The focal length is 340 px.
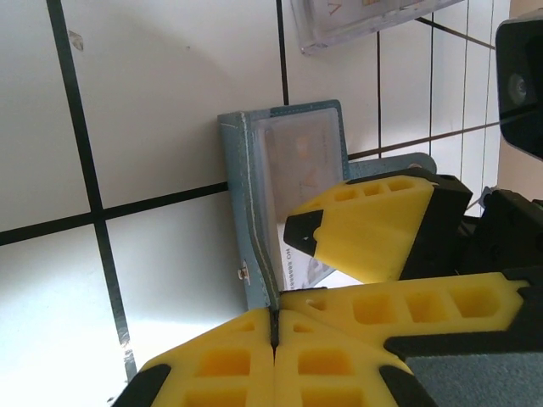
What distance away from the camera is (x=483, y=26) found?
0.398 m

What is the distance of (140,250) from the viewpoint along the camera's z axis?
12.6 centimetres

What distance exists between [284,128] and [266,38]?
4.3 centimetres

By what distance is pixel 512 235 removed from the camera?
4.66 inches

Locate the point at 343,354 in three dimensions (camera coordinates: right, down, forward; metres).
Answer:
(0.015, 0.031, 0.068)

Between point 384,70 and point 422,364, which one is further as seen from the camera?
point 384,70

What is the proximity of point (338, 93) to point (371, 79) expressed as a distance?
41 mm

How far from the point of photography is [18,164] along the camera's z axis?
9.7 centimetres

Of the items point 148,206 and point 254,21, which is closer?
point 148,206

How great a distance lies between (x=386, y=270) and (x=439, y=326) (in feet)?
0.253

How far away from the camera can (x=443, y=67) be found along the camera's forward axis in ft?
1.055

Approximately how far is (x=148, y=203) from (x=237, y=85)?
0.066 metres

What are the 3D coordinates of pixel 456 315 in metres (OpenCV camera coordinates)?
(0.044, 0.026, 0.079)

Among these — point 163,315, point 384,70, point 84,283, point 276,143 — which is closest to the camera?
point 84,283

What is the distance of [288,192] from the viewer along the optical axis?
16.6 cm

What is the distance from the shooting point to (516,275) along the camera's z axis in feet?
0.284

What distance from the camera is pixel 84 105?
4.23 inches

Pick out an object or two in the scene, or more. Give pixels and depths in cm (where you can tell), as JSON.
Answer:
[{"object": "white table", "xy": [170, 84], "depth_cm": 12.7}, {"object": "wallet", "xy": [254, 170]}, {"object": "cards", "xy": [365, 18], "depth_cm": 16.5}]
